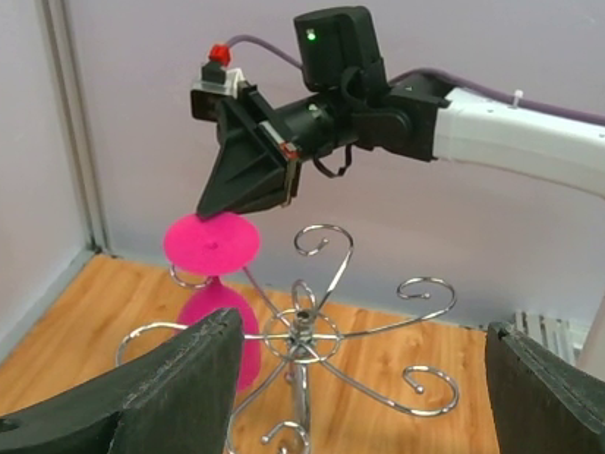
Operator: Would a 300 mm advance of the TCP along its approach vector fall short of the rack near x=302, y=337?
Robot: No.
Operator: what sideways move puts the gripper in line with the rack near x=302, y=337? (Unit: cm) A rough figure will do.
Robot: Should be 5 cm left.
